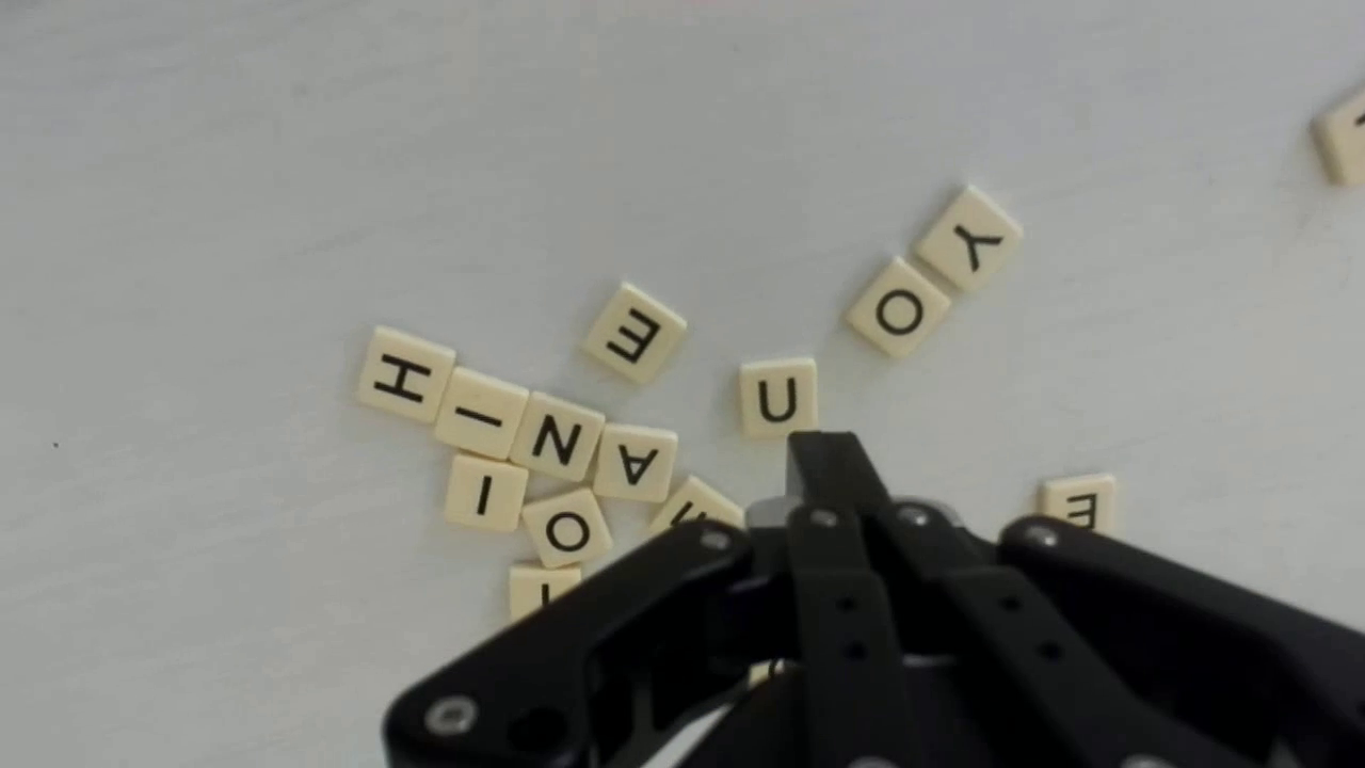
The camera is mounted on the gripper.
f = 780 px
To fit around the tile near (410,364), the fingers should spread 1.8 cm.
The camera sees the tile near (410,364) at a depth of 17.6 cm.
